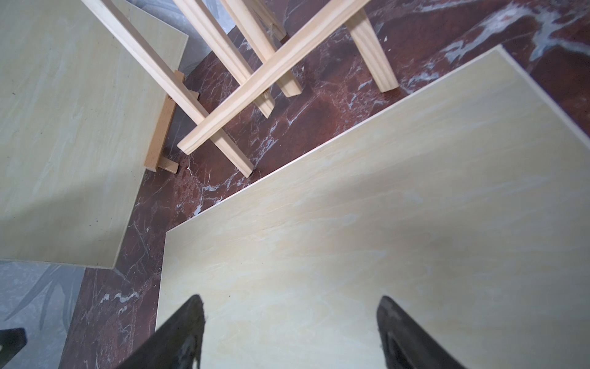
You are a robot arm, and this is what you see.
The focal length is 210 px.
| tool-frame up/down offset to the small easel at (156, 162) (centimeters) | down: 4 |
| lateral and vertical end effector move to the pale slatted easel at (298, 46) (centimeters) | right: 1 / up: 11 |
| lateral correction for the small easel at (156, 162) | left |
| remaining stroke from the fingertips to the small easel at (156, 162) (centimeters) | 29 |
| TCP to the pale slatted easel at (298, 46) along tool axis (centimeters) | 12 |
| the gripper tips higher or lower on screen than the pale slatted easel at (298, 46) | lower |
